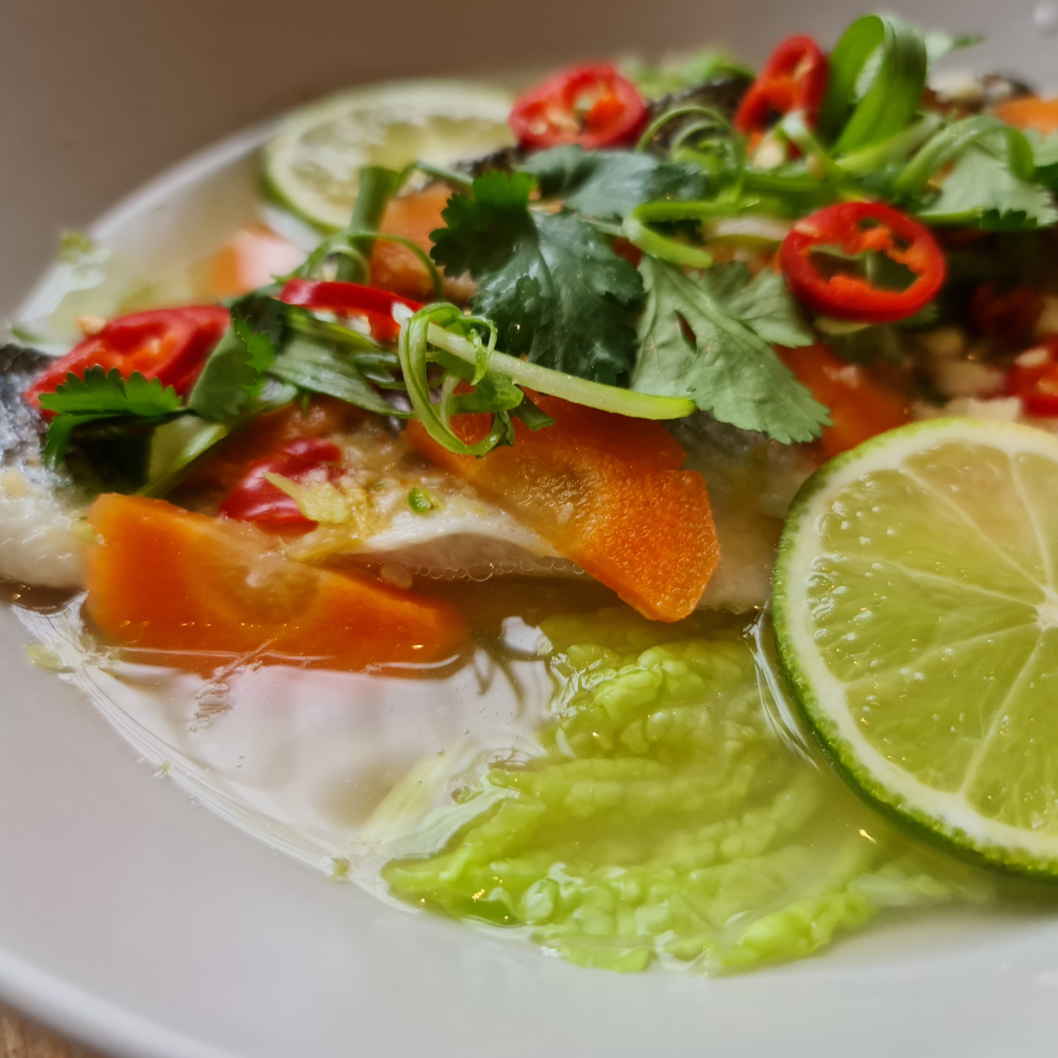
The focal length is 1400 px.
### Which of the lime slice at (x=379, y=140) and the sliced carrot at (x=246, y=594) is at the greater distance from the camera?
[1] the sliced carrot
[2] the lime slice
2

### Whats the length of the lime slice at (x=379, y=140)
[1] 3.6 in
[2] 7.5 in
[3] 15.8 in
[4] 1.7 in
4

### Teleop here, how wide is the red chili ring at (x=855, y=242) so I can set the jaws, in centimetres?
2.0 cm

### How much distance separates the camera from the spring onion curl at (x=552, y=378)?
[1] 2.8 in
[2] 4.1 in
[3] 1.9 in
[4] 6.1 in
4

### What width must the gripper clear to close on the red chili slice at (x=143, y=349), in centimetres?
1.2 cm

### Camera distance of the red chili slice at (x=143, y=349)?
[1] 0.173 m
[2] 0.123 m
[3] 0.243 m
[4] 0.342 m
1

